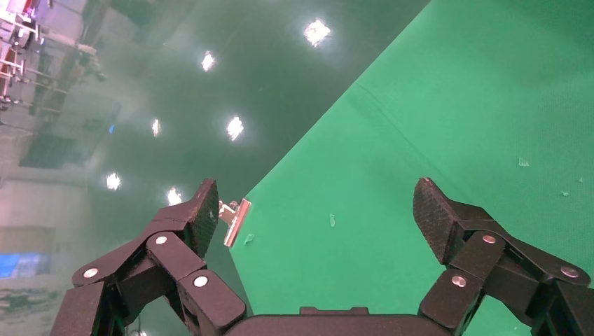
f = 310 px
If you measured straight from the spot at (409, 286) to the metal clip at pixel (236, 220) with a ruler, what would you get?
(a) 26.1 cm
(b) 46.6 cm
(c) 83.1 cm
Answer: a
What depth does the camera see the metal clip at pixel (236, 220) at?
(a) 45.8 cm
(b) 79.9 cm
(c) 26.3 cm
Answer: a
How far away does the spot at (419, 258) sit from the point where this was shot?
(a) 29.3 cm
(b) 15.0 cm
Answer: a
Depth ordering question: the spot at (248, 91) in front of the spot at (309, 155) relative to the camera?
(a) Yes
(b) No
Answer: b
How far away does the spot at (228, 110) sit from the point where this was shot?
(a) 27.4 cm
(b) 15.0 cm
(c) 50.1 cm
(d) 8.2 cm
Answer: c
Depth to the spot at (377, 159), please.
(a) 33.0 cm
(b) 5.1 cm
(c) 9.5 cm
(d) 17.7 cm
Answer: a
